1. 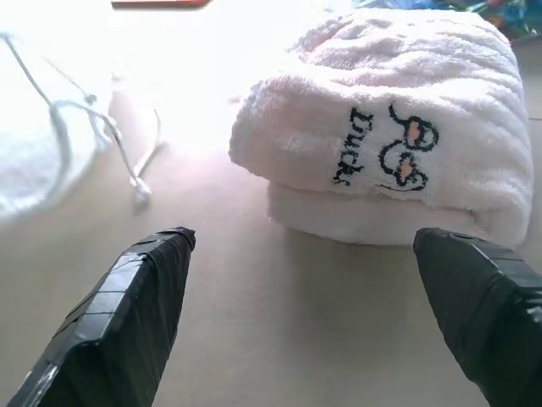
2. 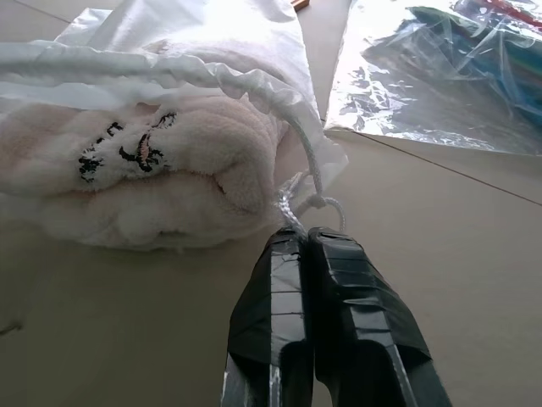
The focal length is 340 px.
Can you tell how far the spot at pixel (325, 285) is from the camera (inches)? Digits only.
2.6
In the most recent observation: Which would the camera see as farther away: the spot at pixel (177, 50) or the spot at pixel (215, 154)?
spot at pixel (177, 50)
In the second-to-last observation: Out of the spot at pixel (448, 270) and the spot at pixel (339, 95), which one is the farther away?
spot at pixel (339, 95)
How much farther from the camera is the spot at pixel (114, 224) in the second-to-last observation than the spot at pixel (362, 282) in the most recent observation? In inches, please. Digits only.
5.2
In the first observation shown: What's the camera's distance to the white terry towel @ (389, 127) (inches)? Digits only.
4.9
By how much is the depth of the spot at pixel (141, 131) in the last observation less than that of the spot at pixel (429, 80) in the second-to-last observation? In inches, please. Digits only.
1.0
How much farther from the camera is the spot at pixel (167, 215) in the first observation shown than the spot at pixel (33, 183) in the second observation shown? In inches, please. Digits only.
3.3
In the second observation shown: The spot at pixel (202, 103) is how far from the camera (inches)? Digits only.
4.0
